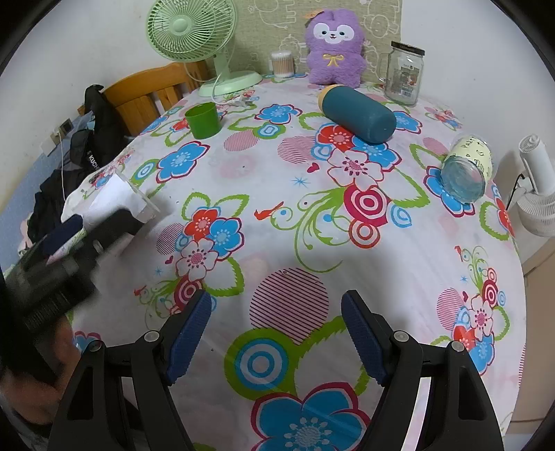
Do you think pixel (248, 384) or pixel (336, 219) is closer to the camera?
pixel (248, 384)
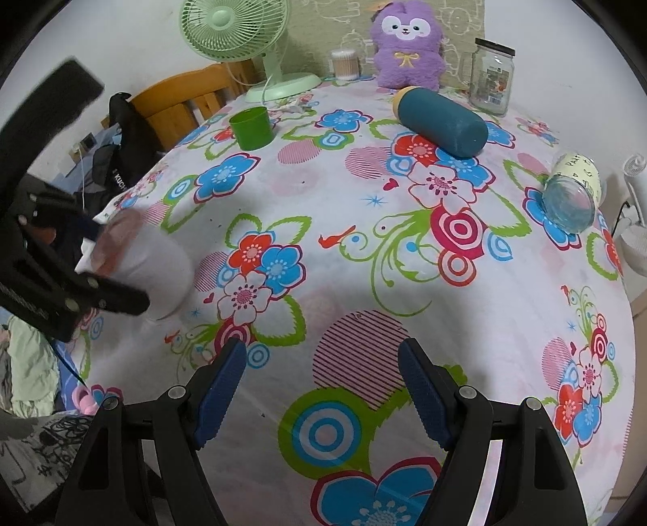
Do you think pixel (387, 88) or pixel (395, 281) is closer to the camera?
pixel (395, 281)
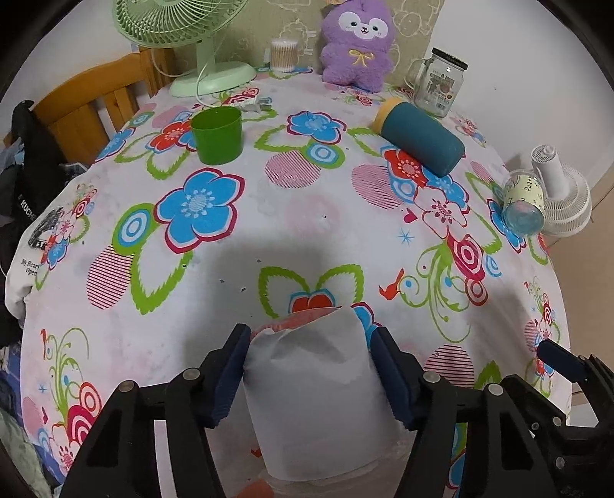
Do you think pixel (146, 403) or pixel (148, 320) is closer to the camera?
pixel (146, 403)
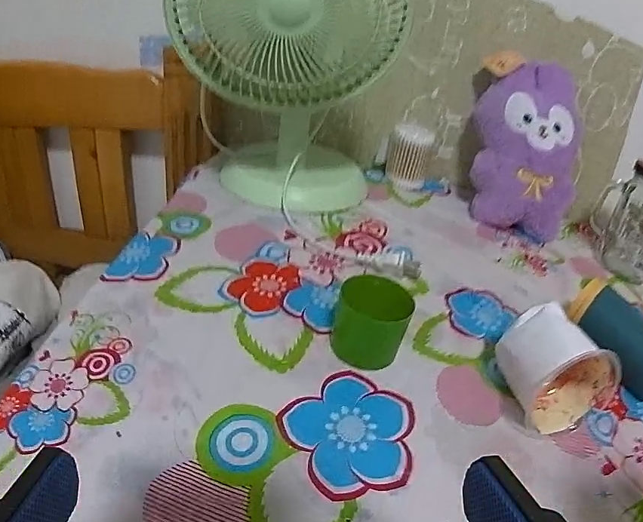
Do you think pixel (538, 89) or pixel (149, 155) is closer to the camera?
pixel (538, 89)
